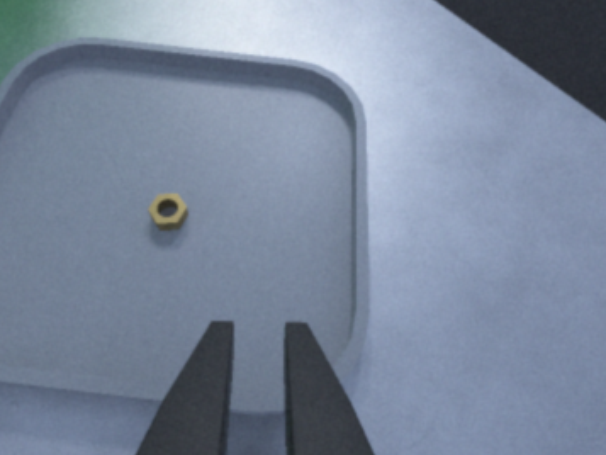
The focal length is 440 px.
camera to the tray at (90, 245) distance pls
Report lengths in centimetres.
20

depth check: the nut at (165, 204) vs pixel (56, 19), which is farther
pixel (56, 19)

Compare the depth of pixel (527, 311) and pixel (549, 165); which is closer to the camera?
pixel (527, 311)

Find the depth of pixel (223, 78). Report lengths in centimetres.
26

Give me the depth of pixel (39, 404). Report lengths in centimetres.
18

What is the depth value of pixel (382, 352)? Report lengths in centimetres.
20

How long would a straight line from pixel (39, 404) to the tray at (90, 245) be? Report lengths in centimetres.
7

